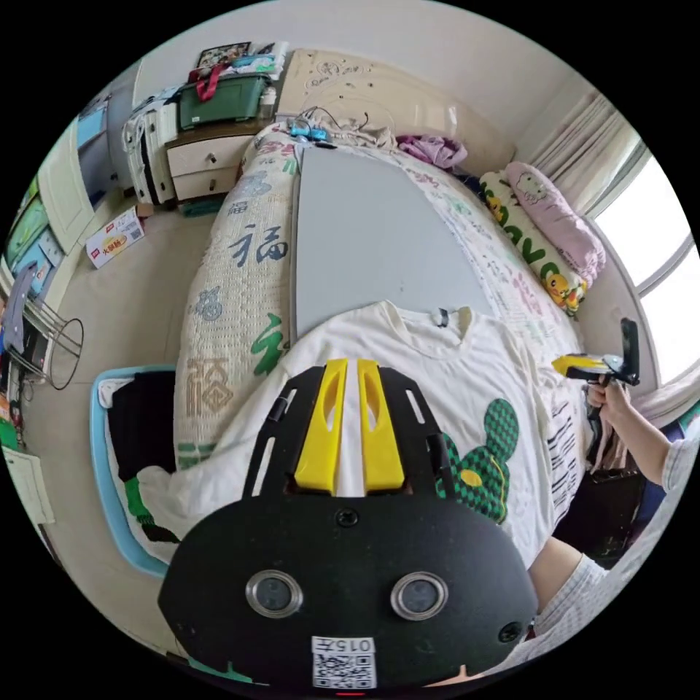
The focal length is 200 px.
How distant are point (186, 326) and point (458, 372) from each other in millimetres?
451

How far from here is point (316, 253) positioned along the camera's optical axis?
326mm

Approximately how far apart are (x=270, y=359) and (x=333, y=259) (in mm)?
204

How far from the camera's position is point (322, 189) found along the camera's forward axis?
0.42 metres

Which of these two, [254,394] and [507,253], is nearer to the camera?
[254,394]

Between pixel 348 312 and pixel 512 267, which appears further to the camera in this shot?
pixel 512 267

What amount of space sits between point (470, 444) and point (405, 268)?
344 mm

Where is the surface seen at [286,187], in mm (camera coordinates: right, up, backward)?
(-178, 445, -410)

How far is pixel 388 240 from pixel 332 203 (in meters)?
0.17

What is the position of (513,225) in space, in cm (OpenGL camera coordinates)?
(92.3, 76.0, -81.3)

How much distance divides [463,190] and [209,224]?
1.53 metres

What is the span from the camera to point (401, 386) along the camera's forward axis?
99mm

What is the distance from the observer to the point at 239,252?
0.31 meters

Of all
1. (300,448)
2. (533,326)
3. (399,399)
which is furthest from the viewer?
(533,326)

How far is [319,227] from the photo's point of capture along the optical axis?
1.169 ft

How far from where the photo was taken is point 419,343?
1.014ft

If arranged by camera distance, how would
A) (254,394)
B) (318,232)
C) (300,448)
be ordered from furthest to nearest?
(318,232)
(254,394)
(300,448)

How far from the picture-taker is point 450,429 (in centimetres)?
27.9

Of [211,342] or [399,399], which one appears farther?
[211,342]

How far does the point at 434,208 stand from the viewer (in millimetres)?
592

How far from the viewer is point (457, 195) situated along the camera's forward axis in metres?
0.80

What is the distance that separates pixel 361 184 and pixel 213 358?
62.2 centimetres

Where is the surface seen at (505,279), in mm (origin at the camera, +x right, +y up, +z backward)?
(520, 266, -557)
